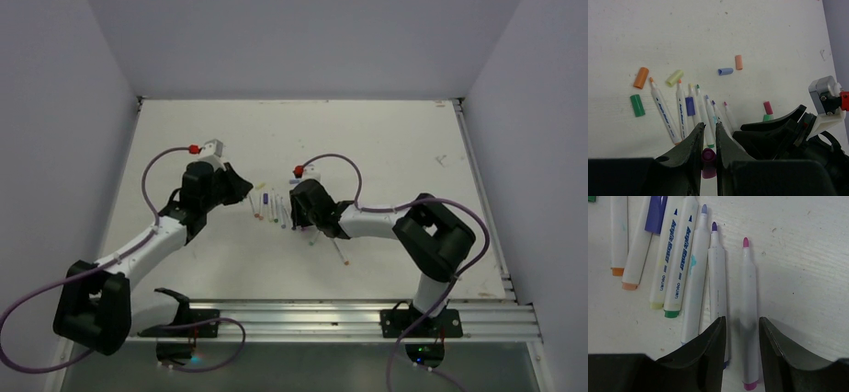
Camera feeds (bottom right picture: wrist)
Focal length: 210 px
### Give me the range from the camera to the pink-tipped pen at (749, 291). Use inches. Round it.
about 6 inches

